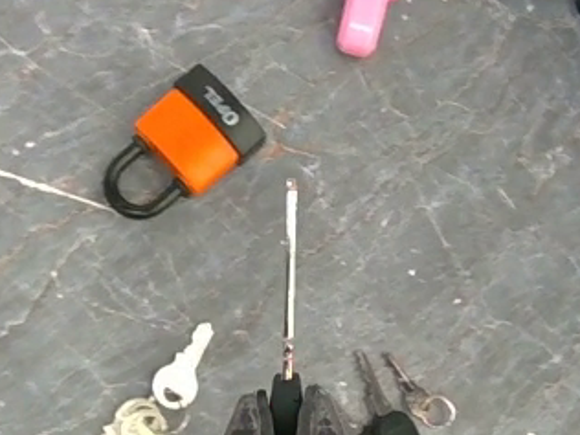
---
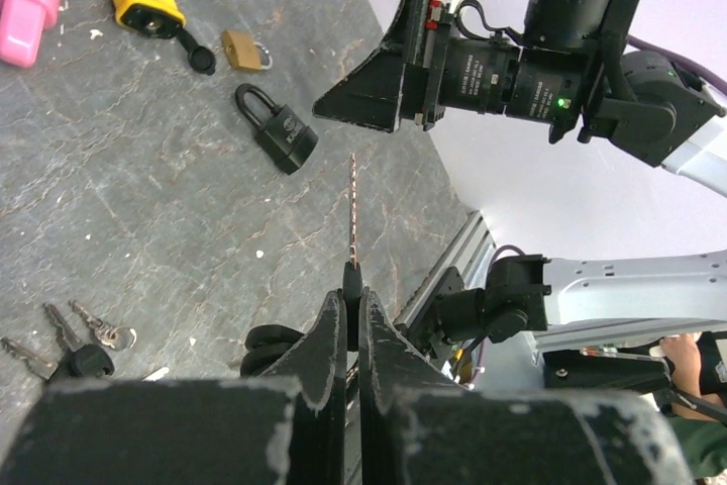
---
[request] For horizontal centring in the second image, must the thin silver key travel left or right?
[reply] Right
